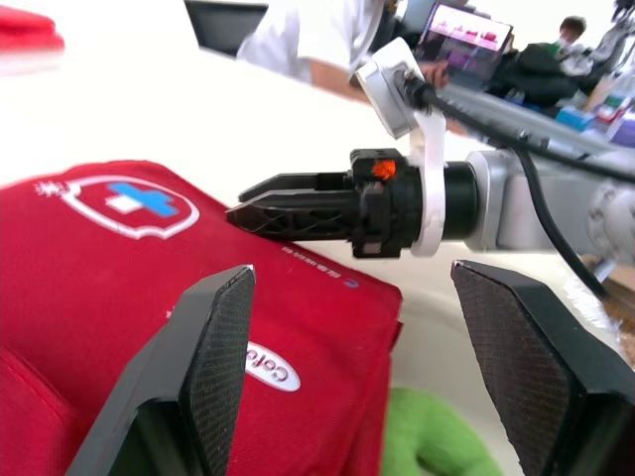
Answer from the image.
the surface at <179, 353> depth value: 6.4 cm
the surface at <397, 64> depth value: 18.7 cm
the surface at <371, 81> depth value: 19.0 cm
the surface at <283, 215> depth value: 21.0 cm
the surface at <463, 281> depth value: 10.2 cm
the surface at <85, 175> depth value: 21.1 cm
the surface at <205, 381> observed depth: 6.6 cm
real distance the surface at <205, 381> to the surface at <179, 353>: 0.7 cm
